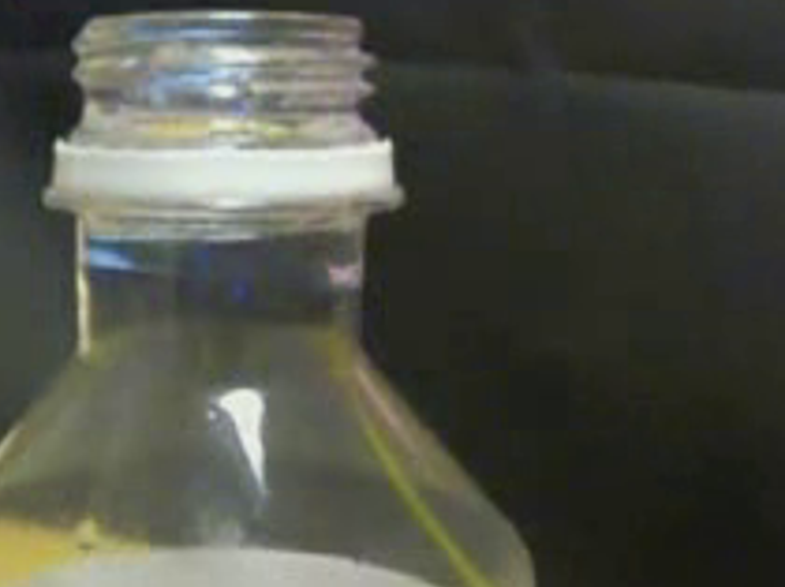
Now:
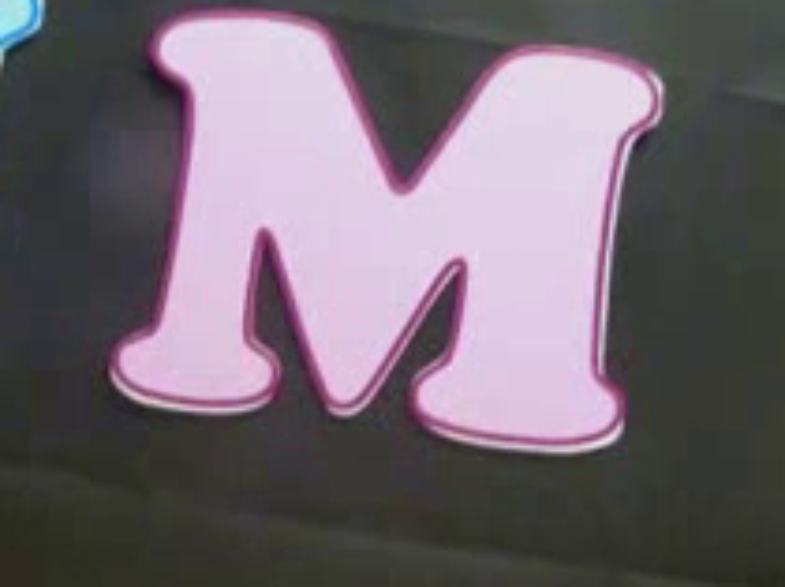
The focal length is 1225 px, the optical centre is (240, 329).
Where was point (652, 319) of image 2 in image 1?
out of view
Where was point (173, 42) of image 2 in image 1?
out of view
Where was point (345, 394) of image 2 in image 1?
out of view
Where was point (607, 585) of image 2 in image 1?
out of view
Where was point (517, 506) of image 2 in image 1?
out of view
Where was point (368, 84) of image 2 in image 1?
out of view
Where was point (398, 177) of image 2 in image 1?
out of view
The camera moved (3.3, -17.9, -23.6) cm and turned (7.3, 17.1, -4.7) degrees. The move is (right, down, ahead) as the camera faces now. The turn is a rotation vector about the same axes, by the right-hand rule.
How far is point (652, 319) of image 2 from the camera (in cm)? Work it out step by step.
In image 1: out of view, so can't triangulate
Depth by eye ~ 74.2 cm
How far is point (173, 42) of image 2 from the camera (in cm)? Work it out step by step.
In image 1: out of view, so can't triangulate
Depth by eye ~ 78.2 cm
